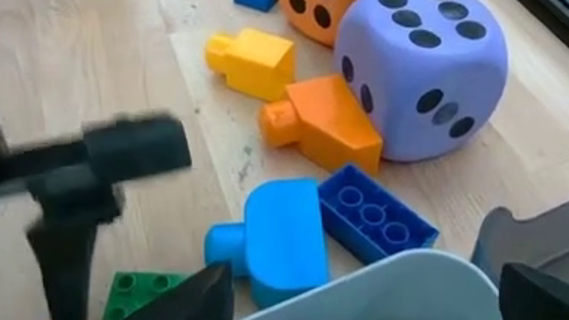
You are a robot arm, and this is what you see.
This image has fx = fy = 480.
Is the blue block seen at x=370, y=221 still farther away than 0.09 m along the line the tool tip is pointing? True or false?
True
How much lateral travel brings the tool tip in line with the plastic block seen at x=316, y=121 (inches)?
left by 0.6
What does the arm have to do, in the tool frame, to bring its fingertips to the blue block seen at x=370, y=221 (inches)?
right by 0.5, down by 1.7, forward by 5.5
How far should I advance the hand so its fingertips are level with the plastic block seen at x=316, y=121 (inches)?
7.1
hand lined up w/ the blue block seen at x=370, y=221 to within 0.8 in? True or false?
False
